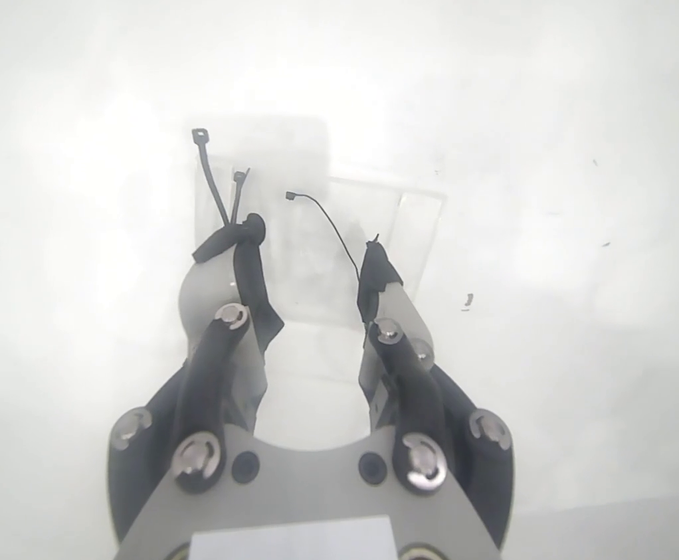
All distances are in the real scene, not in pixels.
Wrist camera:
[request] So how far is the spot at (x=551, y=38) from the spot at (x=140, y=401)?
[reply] about 30.2 centimeters
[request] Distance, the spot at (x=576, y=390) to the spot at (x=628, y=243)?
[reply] about 10.2 centimeters
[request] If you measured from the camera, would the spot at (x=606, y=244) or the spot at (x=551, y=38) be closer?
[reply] the spot at (x=551, y=38)
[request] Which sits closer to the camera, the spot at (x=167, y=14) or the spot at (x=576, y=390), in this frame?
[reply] the spot at (x=167, y=14)
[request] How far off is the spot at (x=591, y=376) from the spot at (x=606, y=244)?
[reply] about 9.2 centimeters
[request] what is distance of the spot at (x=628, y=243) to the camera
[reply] about 17.8 centimeters
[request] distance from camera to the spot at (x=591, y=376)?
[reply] about 21.5 centimeters
